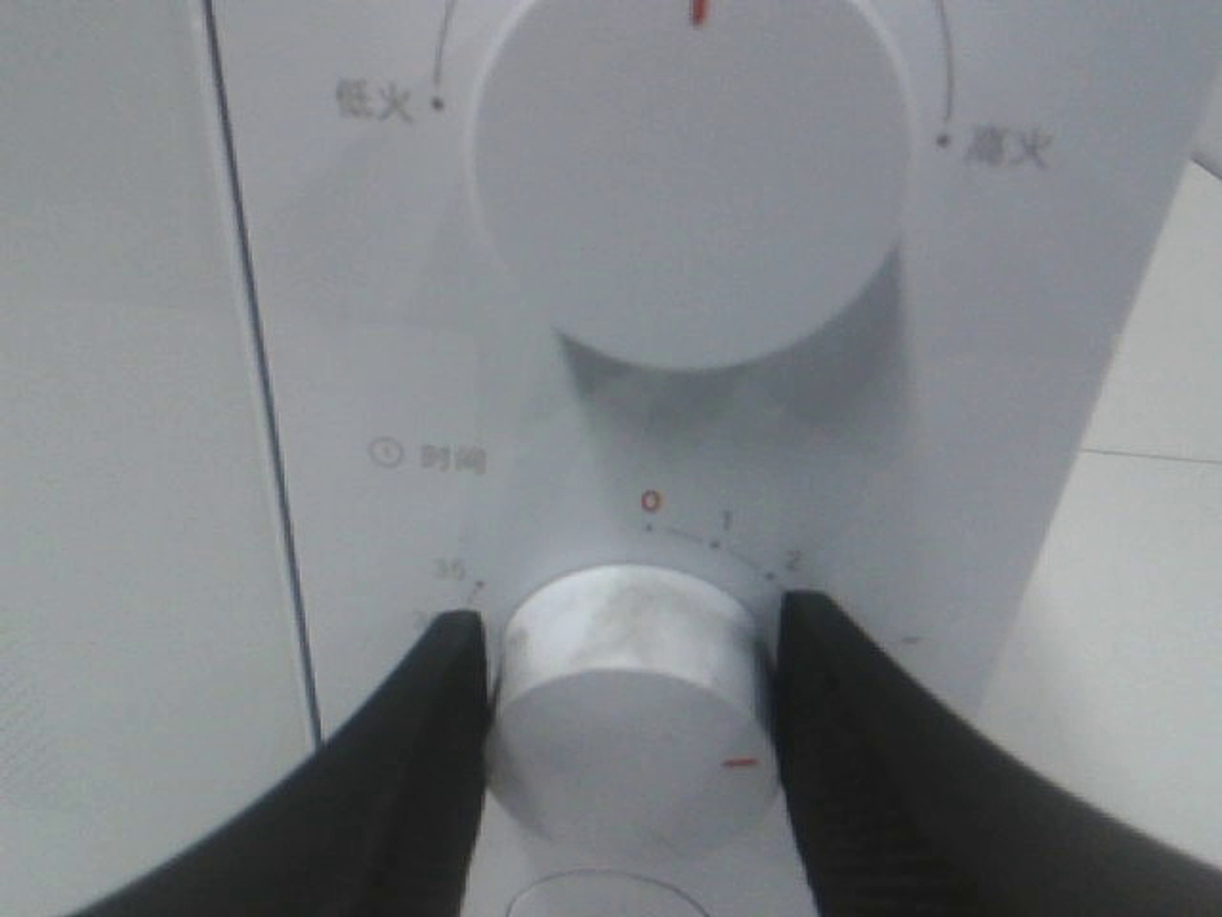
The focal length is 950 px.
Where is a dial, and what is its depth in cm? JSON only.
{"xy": [690, 170], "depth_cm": 7.7}
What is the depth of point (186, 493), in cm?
12.2
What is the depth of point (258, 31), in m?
0.092
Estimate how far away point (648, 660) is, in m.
0.107
